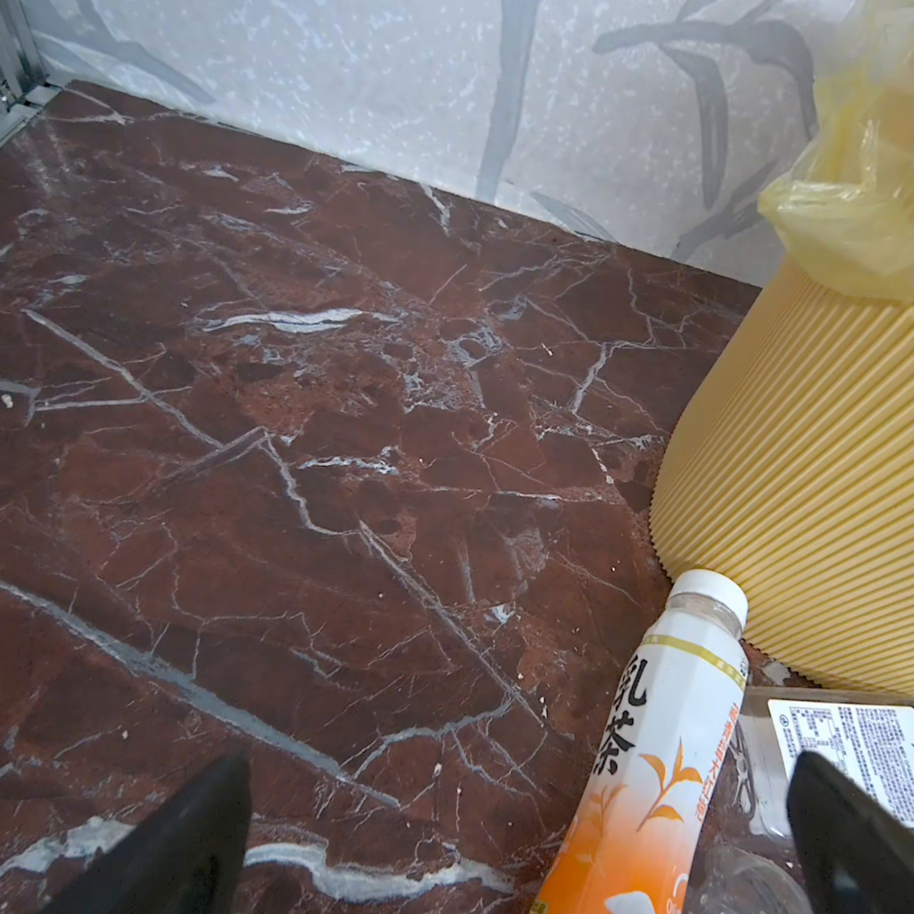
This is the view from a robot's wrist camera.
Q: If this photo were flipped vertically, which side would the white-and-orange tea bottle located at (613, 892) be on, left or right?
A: right
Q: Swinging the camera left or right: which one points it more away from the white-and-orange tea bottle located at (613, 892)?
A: left
